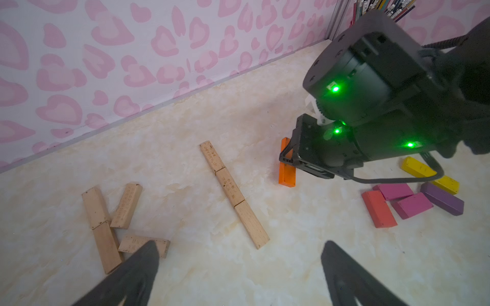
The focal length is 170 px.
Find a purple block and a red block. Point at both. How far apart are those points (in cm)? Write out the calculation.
Purple block: pixel (441, 198), depth ~ 31.9 cm
Red block: pixel (379, 209), depth ~ 31.0 cm
Difference in the image plane ~ 12.5 cm
Depth difference = 31.9 - 31.0 = 0.9 cm
Straight-line distance = sqrt(difference in the image plane**2 + depth difference**2) = sqrt(12.5**2 + 0.9**2) = 12.5 cm
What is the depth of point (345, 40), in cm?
13.2
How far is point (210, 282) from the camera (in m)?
0.263
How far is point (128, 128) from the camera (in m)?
0.426
